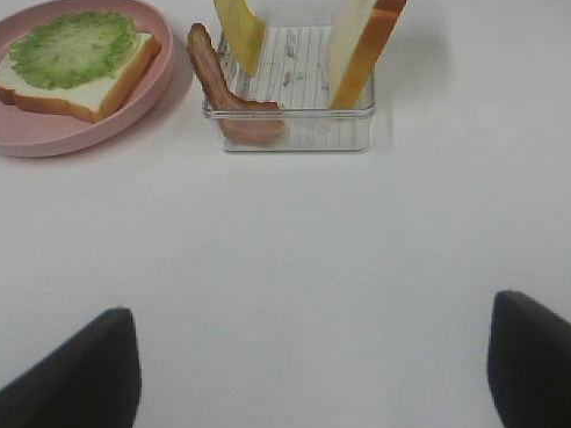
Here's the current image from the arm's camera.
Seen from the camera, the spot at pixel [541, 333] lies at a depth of 97mm.
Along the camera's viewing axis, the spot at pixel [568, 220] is 410mm out.
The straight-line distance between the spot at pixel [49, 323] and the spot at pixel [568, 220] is 365mm.
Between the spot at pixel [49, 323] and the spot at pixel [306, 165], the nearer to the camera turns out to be the spot at pixel [49, 323].
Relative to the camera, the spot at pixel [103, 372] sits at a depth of 103mm.
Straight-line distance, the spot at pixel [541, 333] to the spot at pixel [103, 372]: 75mm.
